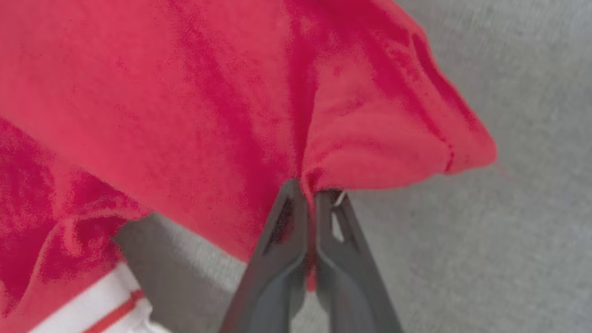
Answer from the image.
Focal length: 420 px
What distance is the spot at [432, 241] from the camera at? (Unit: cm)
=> 14.7 centimetres.
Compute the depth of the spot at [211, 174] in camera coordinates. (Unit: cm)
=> 13.6 centimetres.
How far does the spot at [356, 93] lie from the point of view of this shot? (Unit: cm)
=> 13.0 centimetres.
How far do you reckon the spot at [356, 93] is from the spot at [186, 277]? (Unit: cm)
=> 9.8 centimetres.
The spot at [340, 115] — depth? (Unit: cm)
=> 12.4 centimetres.
